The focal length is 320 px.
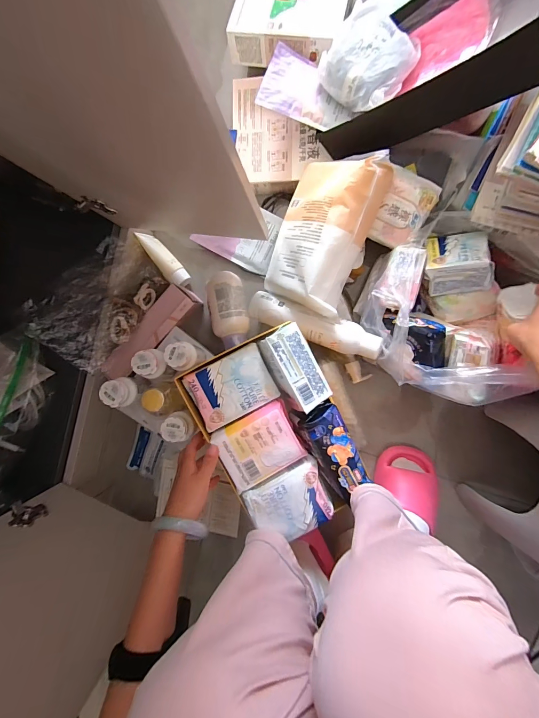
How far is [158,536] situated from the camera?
0.39 m

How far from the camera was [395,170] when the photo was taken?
490mm

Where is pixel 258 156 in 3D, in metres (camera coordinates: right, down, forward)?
(-0.021, -0.387, 0.602)

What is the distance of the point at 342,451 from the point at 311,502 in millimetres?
93

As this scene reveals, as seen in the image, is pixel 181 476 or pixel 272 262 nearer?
pixel 181 476

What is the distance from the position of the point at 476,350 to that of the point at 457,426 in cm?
24.7

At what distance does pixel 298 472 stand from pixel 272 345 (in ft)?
0.66

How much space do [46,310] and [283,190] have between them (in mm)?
487

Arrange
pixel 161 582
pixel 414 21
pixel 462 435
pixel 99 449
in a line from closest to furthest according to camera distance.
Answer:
pixel 161 582 → pixel 414 21 → pixel 462 435 → pixel 99 449

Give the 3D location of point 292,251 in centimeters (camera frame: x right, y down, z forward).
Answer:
(4.0, -18.6, 54.6)

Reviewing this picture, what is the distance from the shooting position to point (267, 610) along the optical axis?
0.29 m

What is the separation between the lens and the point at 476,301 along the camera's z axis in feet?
1.77

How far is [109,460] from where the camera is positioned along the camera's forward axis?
743 millimetres

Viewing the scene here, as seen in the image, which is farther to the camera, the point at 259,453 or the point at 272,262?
the point at 272,262

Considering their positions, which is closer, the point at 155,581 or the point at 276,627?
the point at 276,627

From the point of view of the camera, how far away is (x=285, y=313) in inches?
23.04

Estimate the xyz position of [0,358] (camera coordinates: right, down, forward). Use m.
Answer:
(-0.496, -0.001, 0.583)

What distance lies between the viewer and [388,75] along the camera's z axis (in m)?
0.47

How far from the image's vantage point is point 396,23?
1.623 ft

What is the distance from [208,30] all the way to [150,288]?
57.2 cm

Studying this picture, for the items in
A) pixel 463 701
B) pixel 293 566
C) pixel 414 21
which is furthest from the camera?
pixel 414 21

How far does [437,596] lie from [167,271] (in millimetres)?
641

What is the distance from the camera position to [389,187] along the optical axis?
1.631ft
